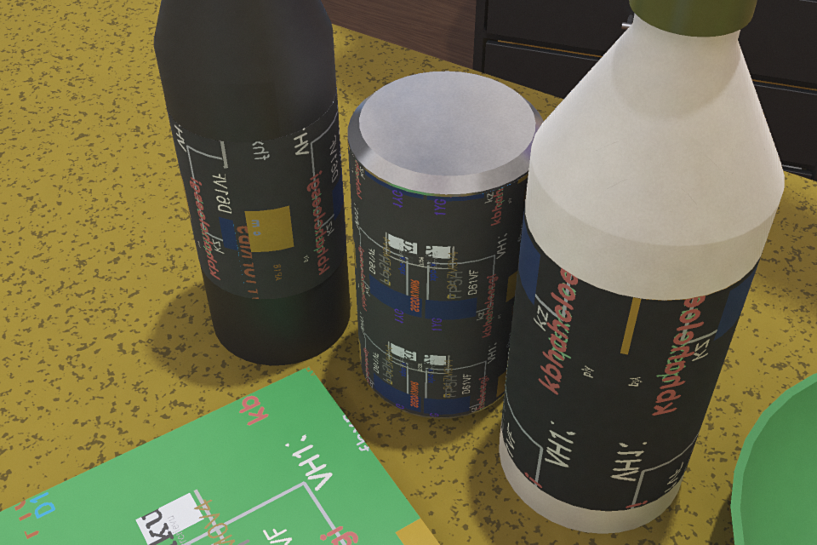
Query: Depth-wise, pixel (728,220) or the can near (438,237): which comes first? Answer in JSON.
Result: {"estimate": "pixel (728,220)"}
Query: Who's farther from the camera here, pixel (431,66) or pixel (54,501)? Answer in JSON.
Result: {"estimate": "pixel (431,66)"}
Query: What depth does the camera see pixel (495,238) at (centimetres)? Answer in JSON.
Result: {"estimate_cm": 31.7}
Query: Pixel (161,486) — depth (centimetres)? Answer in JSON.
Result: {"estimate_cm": 35.1}
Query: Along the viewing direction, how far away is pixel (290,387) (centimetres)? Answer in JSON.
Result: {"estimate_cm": 38.4}
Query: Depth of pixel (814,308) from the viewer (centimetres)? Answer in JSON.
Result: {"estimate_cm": 42.6}
